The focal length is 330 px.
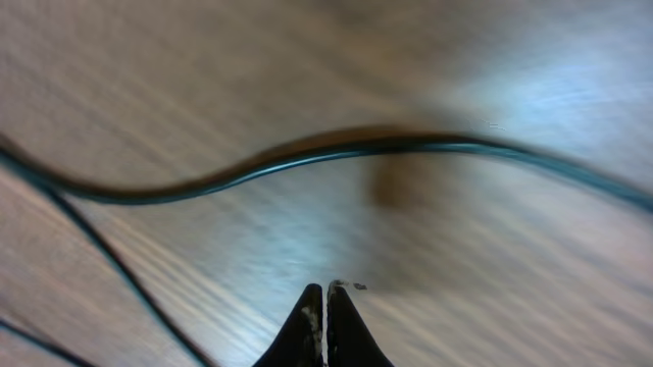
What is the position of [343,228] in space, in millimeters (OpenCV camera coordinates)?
(6, 16, 122)

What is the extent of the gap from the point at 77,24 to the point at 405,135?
121 millimetres

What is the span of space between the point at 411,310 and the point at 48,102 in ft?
0.55

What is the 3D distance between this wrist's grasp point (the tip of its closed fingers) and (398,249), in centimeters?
3.8

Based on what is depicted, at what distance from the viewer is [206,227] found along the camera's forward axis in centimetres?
13.7

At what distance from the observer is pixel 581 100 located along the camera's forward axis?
9.0 centimetres

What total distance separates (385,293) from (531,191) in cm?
6.3

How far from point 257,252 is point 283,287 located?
0.062 ft

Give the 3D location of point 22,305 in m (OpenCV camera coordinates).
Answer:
(-0.176, 0.070, 0.190)

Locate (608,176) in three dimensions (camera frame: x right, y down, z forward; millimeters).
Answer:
(81, -2, 95)

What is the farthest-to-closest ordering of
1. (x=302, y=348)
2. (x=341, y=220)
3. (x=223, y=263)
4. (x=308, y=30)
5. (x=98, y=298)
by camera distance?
(x=98, y=298), (x=223, y=263), (x=341, y=220), (x=308, y=30), (x=302, y=348)

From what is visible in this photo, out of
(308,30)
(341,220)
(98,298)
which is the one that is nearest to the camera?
(308,30)

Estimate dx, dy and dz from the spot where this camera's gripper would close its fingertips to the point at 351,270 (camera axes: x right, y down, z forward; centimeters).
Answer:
(1.0, 0.0, 3.3)

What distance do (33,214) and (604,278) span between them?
239 millimetres

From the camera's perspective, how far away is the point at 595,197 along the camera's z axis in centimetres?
9.8

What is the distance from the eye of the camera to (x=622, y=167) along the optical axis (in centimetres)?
9.3

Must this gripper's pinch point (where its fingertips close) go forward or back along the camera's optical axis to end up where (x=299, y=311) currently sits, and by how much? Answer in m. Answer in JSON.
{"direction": "back", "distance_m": 0.020}

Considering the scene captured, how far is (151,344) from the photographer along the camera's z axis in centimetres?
17.6

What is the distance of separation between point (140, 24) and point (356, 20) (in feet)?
0.24

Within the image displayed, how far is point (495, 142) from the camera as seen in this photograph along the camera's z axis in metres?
0.10

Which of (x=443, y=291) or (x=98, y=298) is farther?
(x=98, y=298)

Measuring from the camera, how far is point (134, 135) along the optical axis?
5.05 inches

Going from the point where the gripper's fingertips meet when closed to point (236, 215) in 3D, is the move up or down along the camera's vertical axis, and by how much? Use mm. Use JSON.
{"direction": "up", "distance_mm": 21}

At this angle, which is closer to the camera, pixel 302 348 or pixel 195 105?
pixel 302 348

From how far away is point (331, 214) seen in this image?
0.12m

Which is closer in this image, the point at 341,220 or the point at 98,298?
the point at 341,220

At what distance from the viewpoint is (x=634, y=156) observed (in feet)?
0.30
